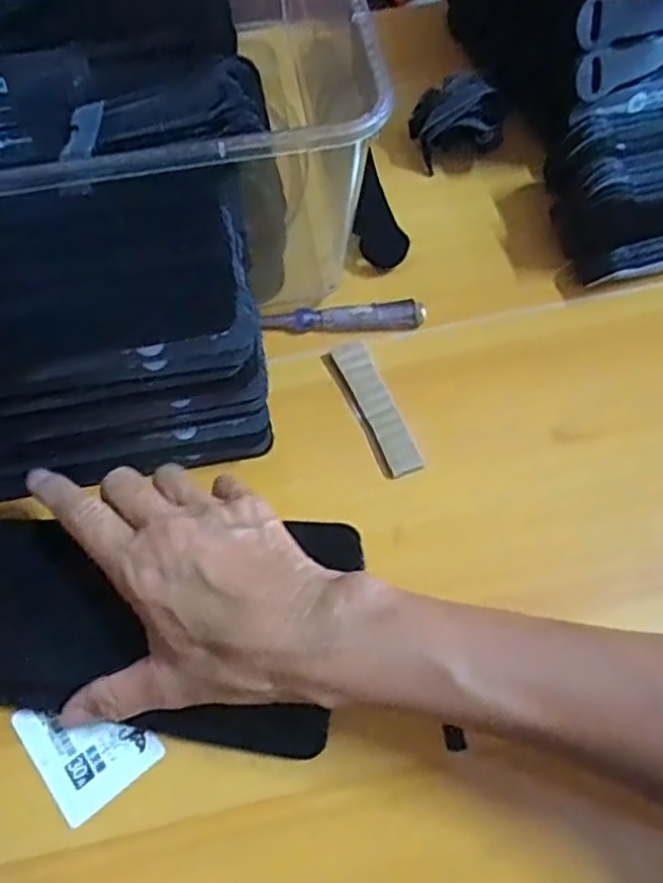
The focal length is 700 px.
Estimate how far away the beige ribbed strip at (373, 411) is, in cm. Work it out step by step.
Edge pixels: (338, 345), (409, 474)
Real size ≈ 8.2 cm
Size in the image = √((409 - 338)² + (474 - 345)²) = 147 px
Depth = focal length · real size / size in the image = 700 · 8.2 / 147 = 39.0 cm
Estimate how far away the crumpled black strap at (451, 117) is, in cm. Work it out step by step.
Edge pixels: (410, 137), (504, 101)
Real size ≈ 6.5 cm
Size in the image = √((504 - 410)² + (137 - 101)²) = 101 px
Depth = focal length · real size / size in the image = 700 · 6.5 / 101 = 45.0 cm
